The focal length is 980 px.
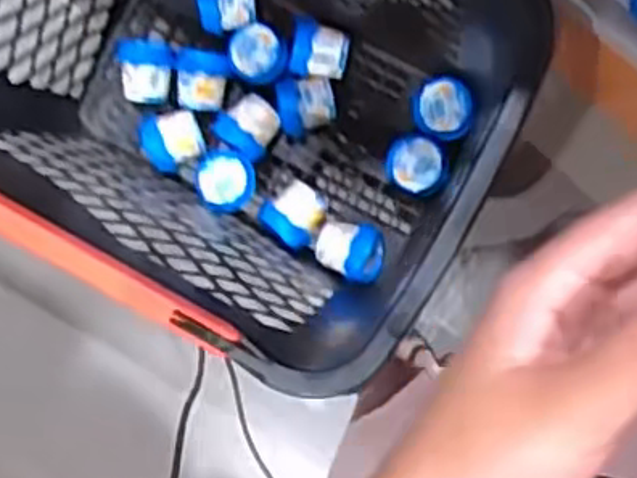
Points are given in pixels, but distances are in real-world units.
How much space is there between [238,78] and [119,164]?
0.18 metres

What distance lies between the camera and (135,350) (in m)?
1.32

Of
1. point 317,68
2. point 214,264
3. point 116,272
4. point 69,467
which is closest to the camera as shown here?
point 116,272

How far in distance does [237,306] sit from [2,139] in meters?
0.34

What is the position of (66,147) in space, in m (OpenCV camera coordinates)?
(-0.286, -0.104, 1.111)

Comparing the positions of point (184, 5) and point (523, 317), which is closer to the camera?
point (523, 317)

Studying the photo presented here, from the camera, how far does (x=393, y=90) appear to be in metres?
1.23

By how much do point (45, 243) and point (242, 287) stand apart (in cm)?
19.6

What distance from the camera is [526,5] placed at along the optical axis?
0.75m

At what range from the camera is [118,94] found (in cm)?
126.0

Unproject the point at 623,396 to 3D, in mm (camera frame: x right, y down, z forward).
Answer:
(74, 38, 237)

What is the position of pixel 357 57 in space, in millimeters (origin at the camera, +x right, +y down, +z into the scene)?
(49, -224, 1204)

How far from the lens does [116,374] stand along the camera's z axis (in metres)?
1.34

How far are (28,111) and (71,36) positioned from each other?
0.360 ft

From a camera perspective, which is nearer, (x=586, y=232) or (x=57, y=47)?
(x=586, y=232)

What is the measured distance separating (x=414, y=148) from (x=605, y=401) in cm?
90.4

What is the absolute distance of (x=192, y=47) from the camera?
1249mm

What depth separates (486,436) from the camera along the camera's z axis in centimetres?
25.0

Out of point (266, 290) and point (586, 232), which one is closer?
point (586, 232)

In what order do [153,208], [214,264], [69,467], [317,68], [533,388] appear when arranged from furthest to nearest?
[69,467], [317,68], [153,208], [214,264], [533,388]

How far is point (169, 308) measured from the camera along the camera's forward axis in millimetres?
777

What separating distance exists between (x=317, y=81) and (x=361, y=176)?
0.486ft

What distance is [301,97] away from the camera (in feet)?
3.80
